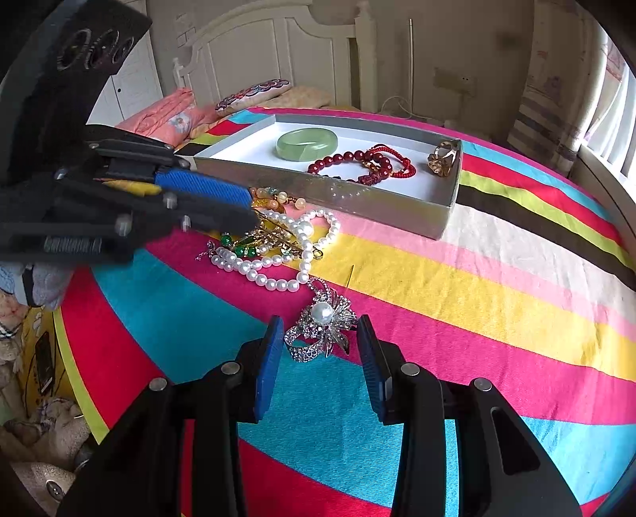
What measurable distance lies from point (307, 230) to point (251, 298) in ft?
0.207

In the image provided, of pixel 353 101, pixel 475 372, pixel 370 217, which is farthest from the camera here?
pixel 353 101

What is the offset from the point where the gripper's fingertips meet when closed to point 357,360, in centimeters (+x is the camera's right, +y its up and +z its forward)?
(1.8, -1.5, -0.7)

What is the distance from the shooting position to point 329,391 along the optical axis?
112 millimetres

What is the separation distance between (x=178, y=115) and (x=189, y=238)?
3.825ft

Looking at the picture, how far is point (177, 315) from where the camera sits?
149mm

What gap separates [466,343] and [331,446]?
9.3 centimetres

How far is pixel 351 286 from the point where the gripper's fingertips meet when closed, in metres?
0.038

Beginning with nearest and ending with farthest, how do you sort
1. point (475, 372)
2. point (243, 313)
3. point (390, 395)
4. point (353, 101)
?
point (390, 395)
point (475, 372)
point (243, 313)
point (353, 101)

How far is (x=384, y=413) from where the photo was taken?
0.064 meters

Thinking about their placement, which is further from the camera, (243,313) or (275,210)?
(275,210)

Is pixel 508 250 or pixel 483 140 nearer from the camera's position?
pixel 508 250

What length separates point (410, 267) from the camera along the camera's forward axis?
159mm

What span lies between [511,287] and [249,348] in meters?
0.175

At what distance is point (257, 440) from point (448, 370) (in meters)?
0.106

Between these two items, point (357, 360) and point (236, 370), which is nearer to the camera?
point (236, 370)

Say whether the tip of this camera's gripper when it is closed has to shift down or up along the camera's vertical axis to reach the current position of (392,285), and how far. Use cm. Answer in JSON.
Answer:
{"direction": "up", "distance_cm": 2.2}

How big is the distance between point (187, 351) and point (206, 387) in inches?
3.29

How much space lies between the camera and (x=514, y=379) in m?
0.097

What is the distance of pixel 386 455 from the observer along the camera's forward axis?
8.6 centimetres

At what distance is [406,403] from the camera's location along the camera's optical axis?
6.5cm

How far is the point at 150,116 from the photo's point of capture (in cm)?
77.9

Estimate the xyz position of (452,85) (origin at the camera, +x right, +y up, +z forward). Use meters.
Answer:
(0.554, 0.745, 0.710)

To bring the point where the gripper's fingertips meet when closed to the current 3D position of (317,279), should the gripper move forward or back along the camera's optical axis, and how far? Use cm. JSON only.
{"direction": "forward", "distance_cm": 2.8}

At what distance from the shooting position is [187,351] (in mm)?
131

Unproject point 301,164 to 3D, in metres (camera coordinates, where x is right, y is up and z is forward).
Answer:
(-0.021, 0.112, 0.264)

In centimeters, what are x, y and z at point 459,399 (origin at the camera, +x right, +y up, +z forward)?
(4.7, -4.7, 6.4)
